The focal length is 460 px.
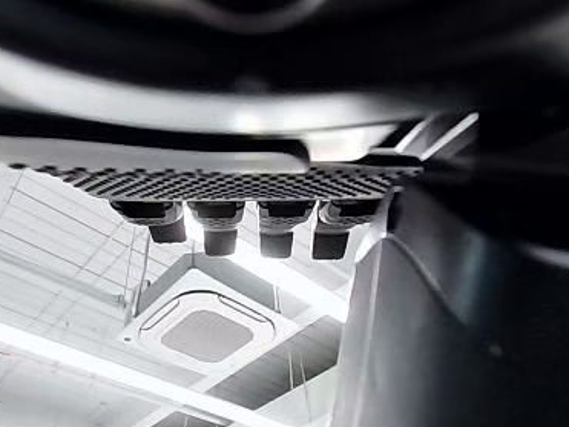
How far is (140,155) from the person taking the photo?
6.2cm

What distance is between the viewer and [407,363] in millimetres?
60

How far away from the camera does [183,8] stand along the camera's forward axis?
0.152 ft

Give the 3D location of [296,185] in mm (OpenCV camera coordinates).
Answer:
(2, -5, 84)

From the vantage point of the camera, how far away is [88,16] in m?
0.044

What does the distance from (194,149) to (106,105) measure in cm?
1.3

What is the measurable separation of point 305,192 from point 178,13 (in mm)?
48

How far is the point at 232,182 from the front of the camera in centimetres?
8.1

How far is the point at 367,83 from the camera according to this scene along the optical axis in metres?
0.051

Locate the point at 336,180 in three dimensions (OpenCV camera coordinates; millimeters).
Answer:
(9, -5, 82)

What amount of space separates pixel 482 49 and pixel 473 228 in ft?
0.062

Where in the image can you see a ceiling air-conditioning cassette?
[206,331]

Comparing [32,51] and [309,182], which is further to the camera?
[309,182]

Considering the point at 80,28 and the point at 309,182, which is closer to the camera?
the point at 80,28

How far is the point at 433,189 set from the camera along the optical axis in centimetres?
6.3

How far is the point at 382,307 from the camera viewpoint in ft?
0.222
